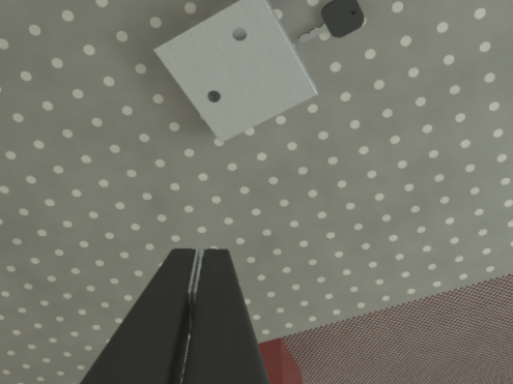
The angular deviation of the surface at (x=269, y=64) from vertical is 90°.
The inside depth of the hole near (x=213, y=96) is 0.5 inches.
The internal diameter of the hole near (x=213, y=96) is 0.4 inches.
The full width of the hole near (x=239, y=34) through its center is 0.4 inches.
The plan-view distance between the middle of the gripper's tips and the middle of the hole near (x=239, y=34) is 1.4 inches.
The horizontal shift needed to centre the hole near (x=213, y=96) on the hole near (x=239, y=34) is 2.1 inches.
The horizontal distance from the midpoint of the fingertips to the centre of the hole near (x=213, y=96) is 3.4 inches.
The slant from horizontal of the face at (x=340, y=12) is 0°.
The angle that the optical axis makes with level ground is 52°.
